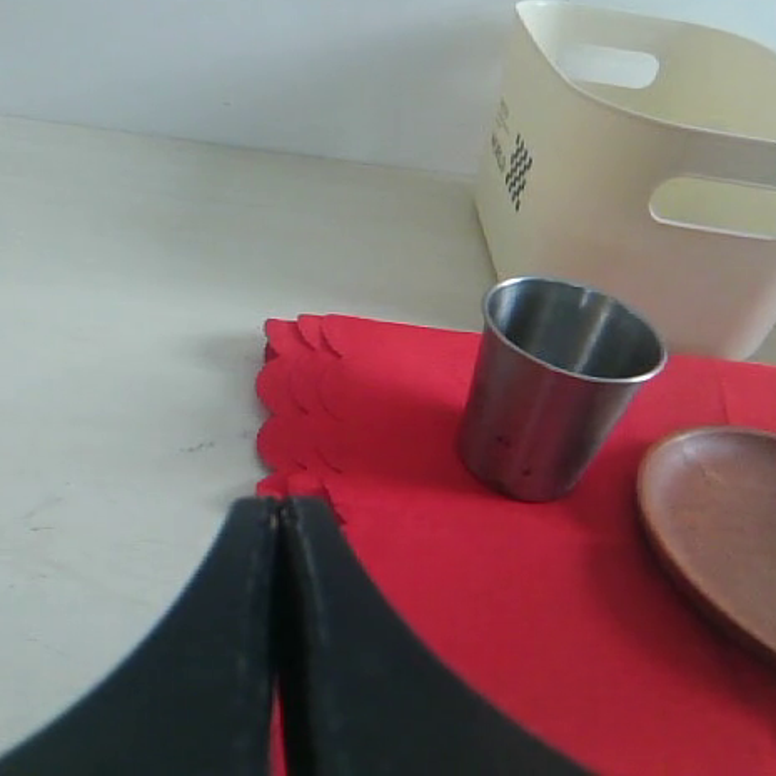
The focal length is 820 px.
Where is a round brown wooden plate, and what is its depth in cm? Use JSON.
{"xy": [726, 493], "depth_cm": 36.2}
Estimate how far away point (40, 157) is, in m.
0.595
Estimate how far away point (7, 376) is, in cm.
39.3
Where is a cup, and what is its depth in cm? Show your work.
Pixel: (568, 354)
Opposite edges: (471, 469), (602, 294)
Span in the image = √((602 - 471)² + (469 - 294)²) = 219 px
Actual span ≈ 9.4 cm
Distance = focal length × actual span / span in the image = 820 × 9.4 / 219 = 35.2 cm
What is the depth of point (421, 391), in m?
0.404
